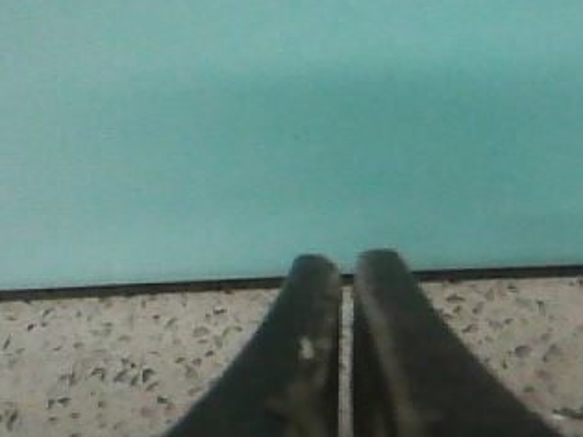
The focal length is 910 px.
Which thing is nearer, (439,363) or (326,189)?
(439,363)

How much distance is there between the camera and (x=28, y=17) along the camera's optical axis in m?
0.14

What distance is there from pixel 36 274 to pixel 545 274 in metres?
0.10

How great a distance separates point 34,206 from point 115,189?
1.6 centimetres

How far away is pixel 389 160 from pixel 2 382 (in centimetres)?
8.2

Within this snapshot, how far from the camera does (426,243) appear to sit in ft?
0.56

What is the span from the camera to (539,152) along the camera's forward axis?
0.15 metres

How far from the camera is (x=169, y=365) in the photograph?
17.5 cm

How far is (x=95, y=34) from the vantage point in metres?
0.14

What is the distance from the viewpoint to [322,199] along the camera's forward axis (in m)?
0.16

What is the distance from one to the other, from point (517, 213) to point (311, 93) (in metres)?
0.05

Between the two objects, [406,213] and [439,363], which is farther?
[406,213]

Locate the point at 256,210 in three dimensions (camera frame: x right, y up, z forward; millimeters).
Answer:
(-6, 2, 166)

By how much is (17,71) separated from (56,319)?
0.196ft

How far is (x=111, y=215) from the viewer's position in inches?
6.62

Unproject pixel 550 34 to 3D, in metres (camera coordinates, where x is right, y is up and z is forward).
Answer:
(0.039, 0.028, 0.135)

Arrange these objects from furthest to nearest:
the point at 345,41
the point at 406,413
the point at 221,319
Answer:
the point at 221,319 → the point at 345,41 → the point at 406,413

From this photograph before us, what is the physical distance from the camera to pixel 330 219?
0.548 feet

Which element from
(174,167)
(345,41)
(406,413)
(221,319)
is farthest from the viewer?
(221,319)

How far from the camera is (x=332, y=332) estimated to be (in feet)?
0.30

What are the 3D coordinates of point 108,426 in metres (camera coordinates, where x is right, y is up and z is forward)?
(-0.032, -0.036, 0.167)

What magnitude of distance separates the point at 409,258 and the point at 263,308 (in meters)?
0.03
